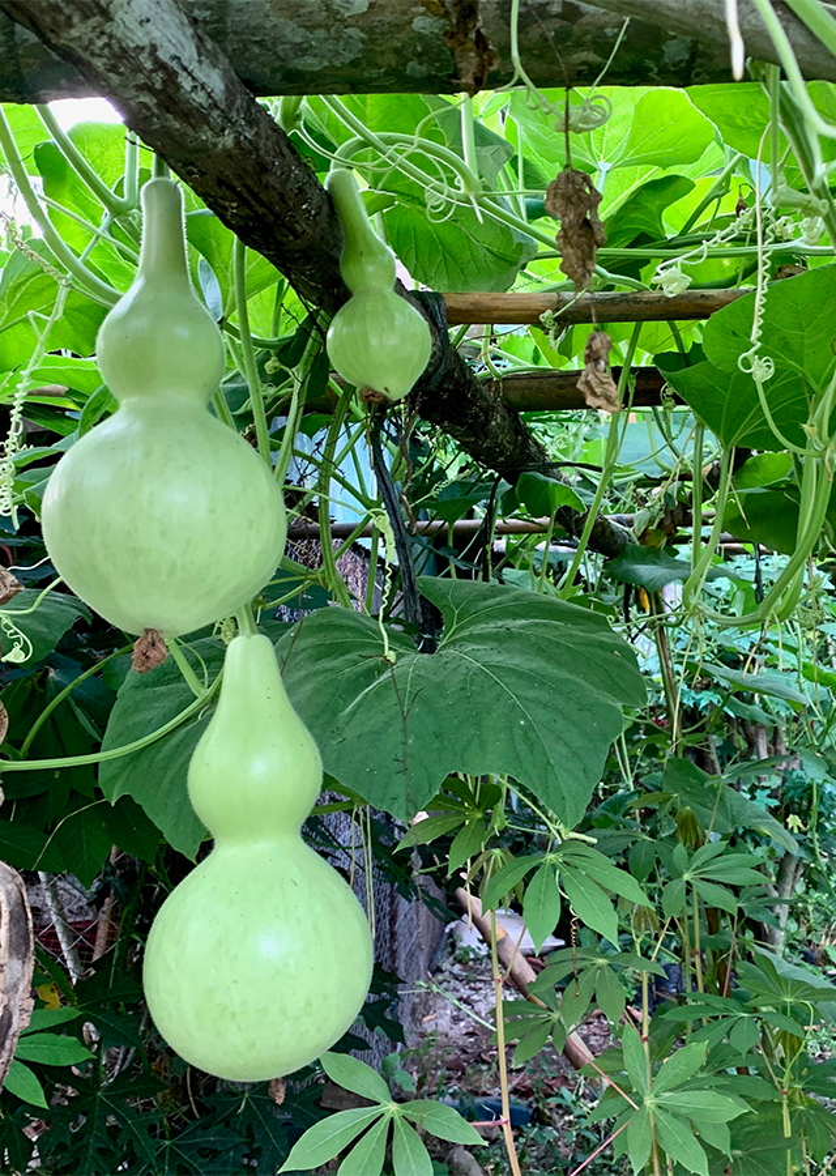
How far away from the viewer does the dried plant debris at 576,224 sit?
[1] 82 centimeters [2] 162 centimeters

[1] 82 centimeters

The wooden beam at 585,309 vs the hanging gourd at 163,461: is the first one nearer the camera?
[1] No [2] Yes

[1] No

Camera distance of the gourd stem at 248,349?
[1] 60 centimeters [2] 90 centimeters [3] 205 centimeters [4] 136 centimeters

[2] 90 centimeters

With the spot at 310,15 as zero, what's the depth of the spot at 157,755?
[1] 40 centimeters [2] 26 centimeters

[1] 40 centimeters

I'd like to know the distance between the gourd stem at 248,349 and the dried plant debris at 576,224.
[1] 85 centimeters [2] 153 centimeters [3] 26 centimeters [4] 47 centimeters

[3] 26 centimeters

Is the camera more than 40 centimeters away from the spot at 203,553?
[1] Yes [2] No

[1] Yes

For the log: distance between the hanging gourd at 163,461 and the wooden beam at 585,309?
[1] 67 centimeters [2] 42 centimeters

[1] 67 centimeters

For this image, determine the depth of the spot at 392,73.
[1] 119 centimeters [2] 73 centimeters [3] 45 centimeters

[2] 73 centimeters

